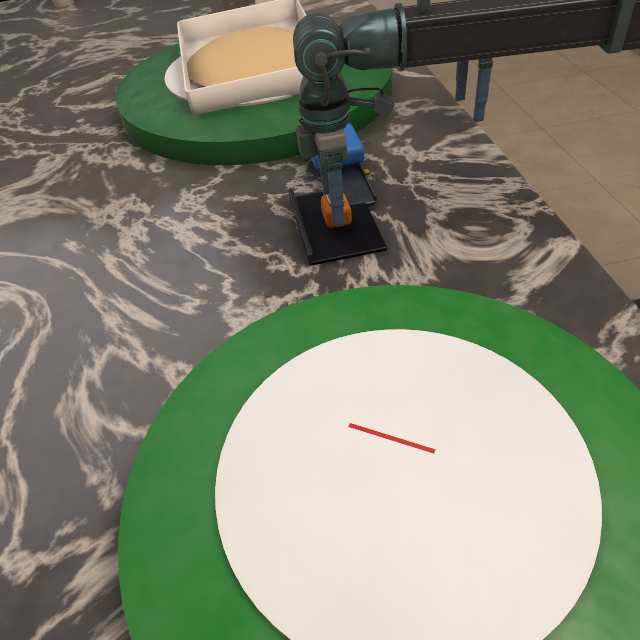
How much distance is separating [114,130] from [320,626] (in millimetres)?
1090

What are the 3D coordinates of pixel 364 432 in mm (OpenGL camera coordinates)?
(44, -111, -559)

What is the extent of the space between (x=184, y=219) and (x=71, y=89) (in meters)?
0.689

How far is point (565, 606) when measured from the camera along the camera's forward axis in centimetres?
43.7

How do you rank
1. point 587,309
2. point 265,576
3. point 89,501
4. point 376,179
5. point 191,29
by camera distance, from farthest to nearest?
point 191,29
point 376,179
point 587,309
point 89,501
point 265,576

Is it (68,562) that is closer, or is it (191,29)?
(68,562)

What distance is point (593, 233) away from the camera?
87.34 inches

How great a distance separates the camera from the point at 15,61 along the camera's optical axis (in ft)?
5.075

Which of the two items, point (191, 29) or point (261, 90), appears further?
point (191, 29)

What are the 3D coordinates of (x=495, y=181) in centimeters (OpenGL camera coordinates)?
(29.4, 23.2, -95.2)

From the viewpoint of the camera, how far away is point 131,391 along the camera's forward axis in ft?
2.315

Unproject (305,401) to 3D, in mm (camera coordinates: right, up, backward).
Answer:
(-15, -85, -592)

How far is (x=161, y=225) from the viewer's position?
3.112 ft

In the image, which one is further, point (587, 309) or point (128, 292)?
point (128, 292)

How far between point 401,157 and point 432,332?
1.623ft

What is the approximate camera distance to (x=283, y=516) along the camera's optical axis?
50.6cm

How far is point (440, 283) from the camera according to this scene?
792mm

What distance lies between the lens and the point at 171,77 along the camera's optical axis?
3.955ft

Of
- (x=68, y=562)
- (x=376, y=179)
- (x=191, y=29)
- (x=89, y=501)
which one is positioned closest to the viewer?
(x=68, y=562)

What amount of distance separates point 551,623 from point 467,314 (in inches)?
13.27

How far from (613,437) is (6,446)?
2.163 feet

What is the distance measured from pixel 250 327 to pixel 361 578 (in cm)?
33.2

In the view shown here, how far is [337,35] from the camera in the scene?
2.214 feet
